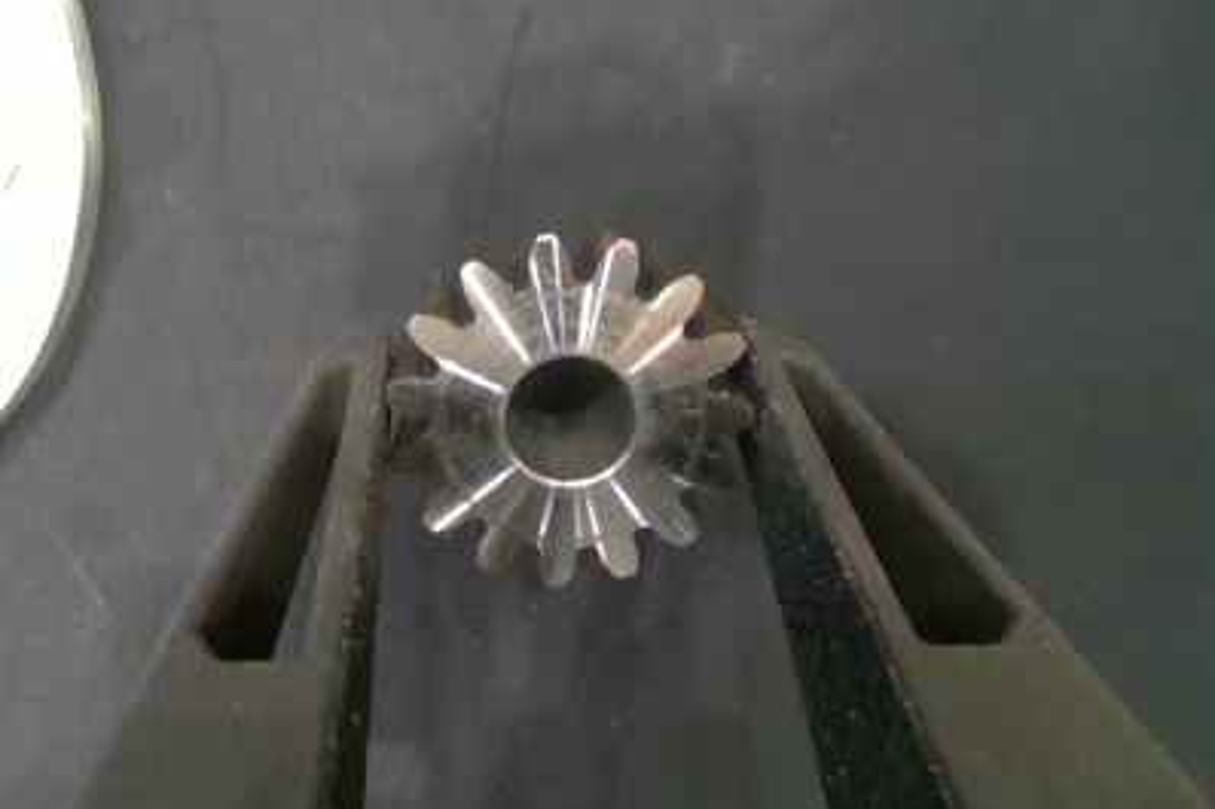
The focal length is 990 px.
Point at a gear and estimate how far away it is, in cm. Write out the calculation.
Pixel: (569, 407)
Endpoints: (549, 235), (589, 544)
Size in pixels = √((589 - 549)² + (544 - 235)²) = 312 px
Actual size ≈ 3.7 cm
Depth = focal length · actual size / size in pixels = 990 · 3.7 / 312 = 11.7 cm
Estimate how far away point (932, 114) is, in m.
0.142
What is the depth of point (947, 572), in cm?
8.6
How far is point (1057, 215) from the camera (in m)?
0.143
